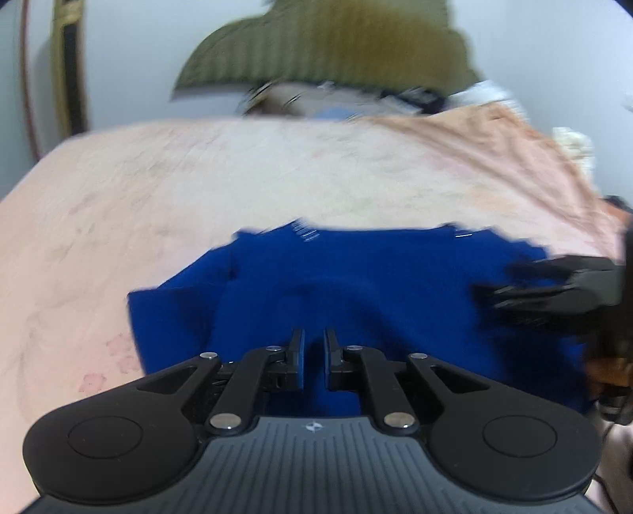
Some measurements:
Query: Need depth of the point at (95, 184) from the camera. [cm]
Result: 30.4cm.
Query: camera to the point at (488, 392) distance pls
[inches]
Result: 2.4in.
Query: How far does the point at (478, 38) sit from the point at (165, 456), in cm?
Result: 236.2cm.
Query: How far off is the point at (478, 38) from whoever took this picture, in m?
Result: 1.352m.
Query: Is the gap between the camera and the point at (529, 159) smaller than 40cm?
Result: Nope.
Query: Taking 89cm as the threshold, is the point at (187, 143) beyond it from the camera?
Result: Nope.
